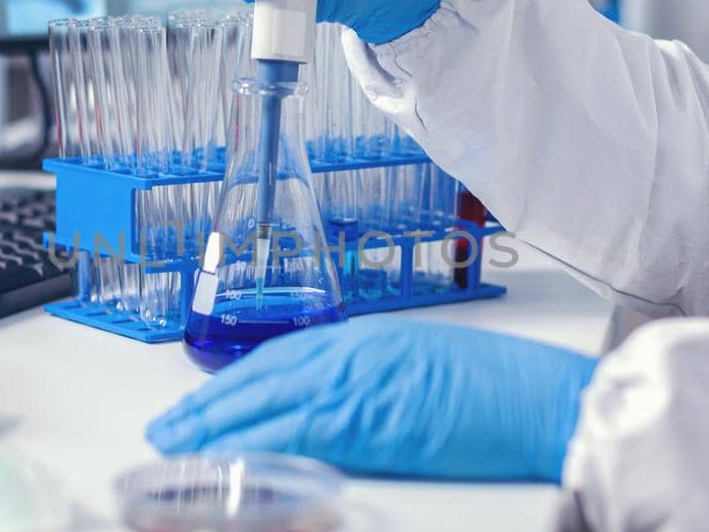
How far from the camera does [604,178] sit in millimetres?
1121

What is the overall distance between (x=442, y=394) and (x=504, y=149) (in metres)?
0.39

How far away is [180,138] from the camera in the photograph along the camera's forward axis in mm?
1057

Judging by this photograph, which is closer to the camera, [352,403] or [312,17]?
[352,403]

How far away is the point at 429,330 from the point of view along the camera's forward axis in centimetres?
79

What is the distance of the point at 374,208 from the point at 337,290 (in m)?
0.17

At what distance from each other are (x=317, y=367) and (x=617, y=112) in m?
0.47

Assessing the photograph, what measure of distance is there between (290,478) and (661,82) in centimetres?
61

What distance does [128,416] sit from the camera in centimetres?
84

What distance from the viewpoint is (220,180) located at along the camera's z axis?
103cm

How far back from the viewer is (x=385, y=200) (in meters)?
1.15

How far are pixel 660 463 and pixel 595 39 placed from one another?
55 centimetres

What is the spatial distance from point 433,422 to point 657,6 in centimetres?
326

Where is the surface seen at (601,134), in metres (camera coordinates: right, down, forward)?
(0.18, -0.10, 1.12)

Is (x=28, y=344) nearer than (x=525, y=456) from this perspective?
No

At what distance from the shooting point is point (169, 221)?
1.03 meters

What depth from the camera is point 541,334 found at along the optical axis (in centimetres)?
106

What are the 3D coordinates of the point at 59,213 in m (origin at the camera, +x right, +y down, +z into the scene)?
(-0.22, -0.04, 1.08)

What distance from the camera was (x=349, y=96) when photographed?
3.79ft

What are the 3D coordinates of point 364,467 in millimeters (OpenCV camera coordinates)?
(5, 100, 738)

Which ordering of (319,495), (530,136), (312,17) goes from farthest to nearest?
(530,136) > (312,17) > (319,495)

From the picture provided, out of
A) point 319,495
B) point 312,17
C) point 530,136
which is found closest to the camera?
point 319,495
